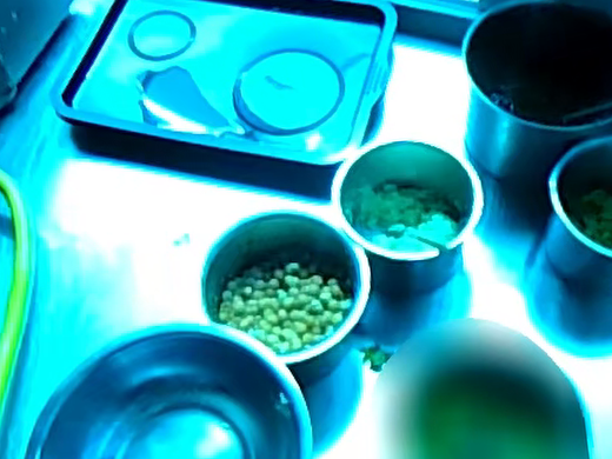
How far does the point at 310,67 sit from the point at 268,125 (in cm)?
8.2

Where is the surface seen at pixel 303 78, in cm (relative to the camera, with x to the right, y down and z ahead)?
(-0.3, -15.4, 80.2)

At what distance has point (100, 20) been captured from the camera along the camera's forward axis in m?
0.861

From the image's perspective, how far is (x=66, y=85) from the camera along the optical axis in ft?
2.619

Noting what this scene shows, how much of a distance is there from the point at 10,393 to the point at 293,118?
1.151ft

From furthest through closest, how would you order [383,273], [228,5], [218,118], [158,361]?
[228,5]
[218,118]
[383,273]
[158,361]

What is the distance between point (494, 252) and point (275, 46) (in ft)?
1.012

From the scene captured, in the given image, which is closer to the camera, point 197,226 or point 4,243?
point 4,243

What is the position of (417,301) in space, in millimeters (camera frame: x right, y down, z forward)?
(96, 62, 690)

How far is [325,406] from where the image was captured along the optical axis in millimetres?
636

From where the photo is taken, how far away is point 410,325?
2.294 feet

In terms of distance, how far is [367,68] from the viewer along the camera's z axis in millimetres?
799

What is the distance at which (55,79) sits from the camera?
819mm

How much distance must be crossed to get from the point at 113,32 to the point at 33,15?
8.1 centimetres

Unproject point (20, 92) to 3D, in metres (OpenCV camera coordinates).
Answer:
(-0.292, -0.141, 0.825)

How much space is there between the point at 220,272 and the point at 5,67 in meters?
0.336

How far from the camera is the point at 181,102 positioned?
79.1 centimetres

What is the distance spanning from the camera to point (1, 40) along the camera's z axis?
2.572 ft

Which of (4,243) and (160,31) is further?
(160,31)

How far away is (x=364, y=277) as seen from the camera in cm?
61.5

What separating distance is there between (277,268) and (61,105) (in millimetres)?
283

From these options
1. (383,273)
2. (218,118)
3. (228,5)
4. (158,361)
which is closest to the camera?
(158,361)

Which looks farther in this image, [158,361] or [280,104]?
[280,104]
